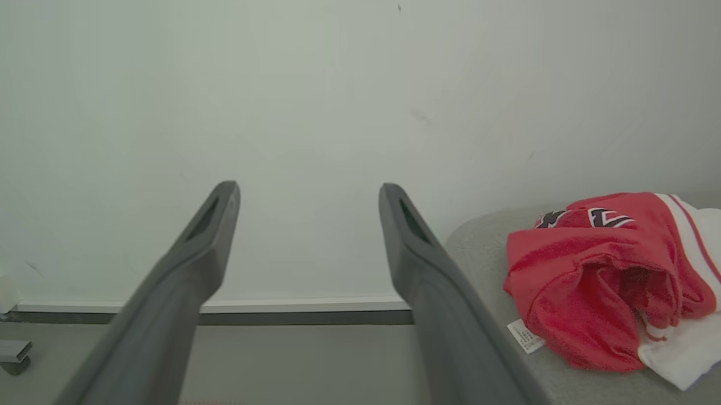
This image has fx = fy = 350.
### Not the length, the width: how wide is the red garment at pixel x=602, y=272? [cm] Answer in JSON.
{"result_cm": 13.1}

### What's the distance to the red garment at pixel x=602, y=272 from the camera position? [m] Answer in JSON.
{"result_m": 0.241}

